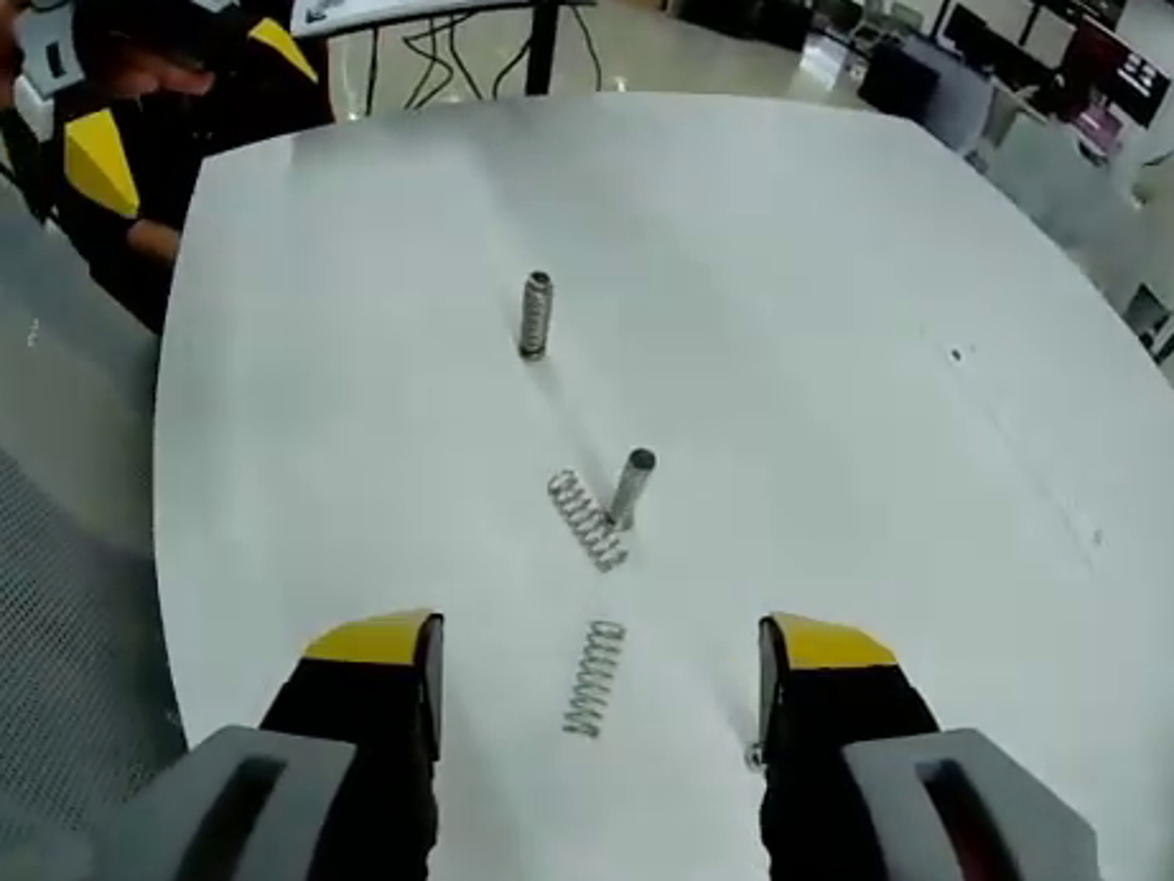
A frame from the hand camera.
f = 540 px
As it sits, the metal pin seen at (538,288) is 5.6 centimeters tall.
